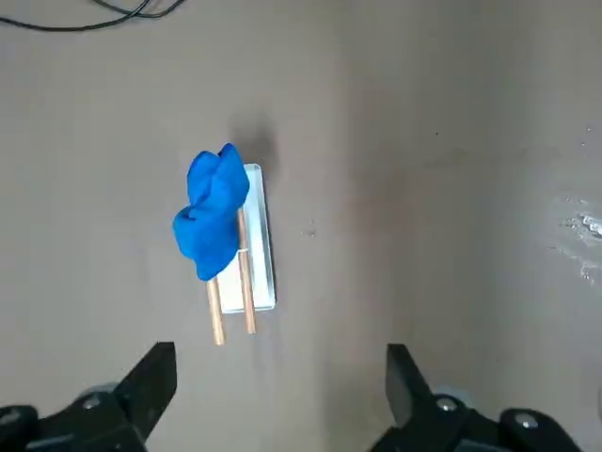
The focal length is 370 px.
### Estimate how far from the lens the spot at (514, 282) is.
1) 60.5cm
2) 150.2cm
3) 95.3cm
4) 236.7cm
1

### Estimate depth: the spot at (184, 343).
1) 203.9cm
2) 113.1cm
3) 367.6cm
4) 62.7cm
4

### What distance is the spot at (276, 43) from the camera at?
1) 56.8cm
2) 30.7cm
1

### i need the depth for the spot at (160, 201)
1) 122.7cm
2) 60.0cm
2

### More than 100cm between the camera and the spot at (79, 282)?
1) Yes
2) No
2

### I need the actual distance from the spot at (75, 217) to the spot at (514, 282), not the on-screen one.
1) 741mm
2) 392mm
1

